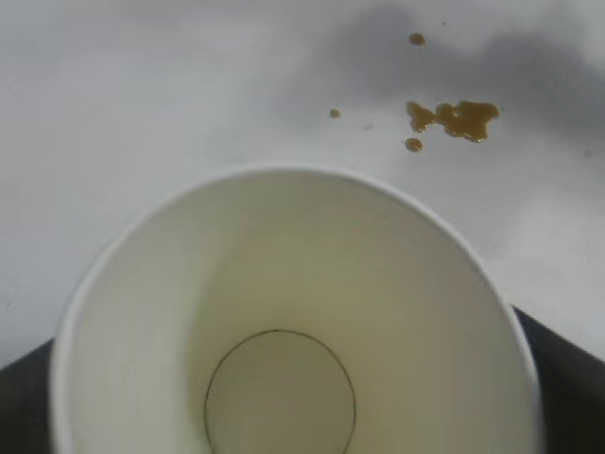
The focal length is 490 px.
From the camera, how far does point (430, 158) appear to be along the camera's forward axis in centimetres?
24.4

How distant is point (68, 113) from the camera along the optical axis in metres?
0.240

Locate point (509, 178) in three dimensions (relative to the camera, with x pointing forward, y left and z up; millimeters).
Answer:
(242, -99, 18)

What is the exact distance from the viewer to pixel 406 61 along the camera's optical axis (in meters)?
0.272

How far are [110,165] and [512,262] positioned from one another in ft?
0.625

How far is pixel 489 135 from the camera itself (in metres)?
0.253

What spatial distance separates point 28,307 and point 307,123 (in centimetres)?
14.9

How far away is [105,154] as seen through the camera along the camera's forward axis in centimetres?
23.2

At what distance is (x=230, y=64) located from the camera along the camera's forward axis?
10.32 inches

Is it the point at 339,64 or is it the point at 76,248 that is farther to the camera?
the point at 339,64

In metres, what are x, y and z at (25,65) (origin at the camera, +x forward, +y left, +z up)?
(0.251, 0.144, 0.076)

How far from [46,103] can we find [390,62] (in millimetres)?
179

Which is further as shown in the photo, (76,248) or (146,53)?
(146,53)

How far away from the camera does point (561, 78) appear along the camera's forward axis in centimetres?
27.3

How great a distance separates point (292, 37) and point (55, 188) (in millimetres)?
147

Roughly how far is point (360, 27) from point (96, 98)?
0.149 m

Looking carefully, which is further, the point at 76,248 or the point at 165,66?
the point at 165,66

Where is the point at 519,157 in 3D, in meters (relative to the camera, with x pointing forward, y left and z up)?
(0.248, -0.107, 0.029)

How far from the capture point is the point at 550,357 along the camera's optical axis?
3.49 inches

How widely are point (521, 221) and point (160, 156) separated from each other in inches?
6.84

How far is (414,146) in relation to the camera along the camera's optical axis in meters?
0.247
